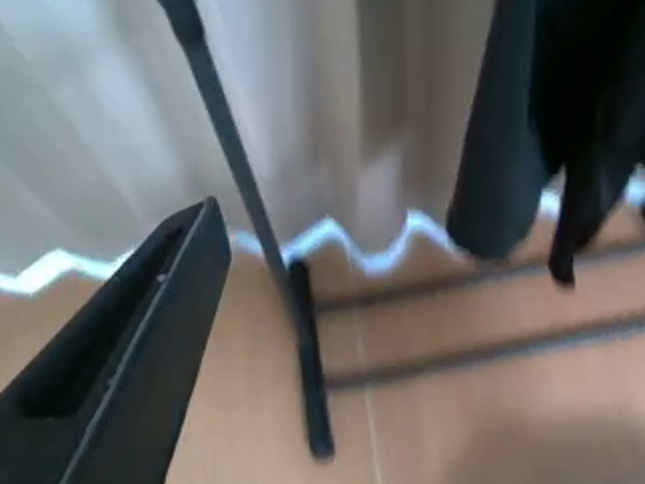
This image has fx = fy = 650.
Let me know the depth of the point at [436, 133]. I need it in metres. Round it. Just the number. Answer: 1.11
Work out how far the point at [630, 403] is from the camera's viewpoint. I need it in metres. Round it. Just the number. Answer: 1.12
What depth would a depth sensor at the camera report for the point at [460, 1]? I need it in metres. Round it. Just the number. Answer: 0.86
